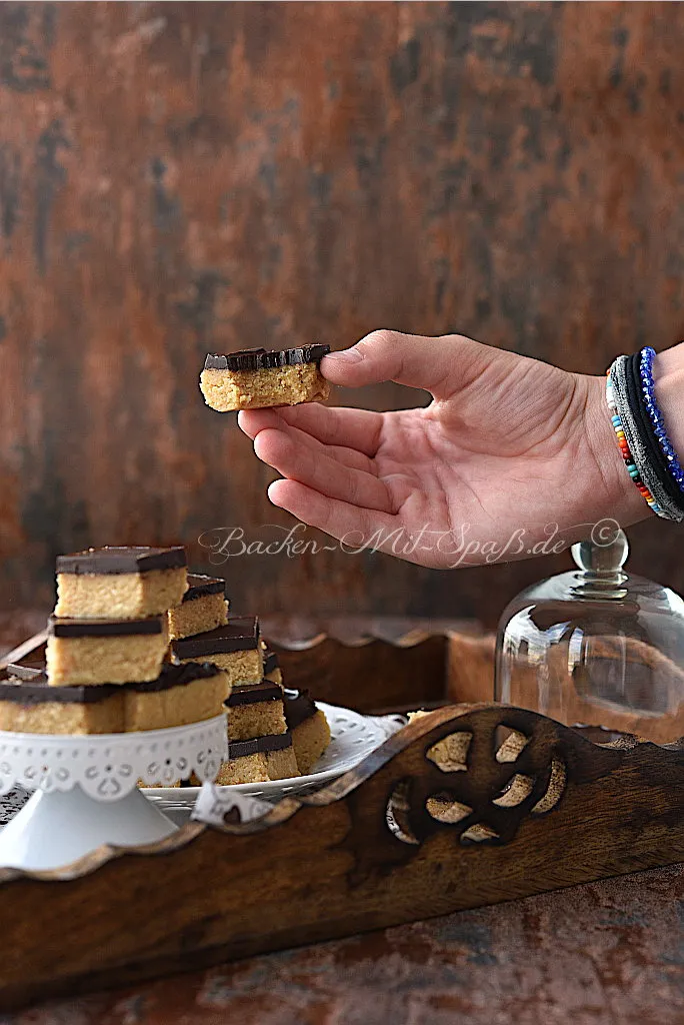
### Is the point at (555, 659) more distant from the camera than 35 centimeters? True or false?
True

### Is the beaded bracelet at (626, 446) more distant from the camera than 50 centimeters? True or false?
True

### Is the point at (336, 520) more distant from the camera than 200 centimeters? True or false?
False

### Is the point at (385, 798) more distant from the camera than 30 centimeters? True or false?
True

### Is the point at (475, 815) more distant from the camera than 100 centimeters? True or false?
False

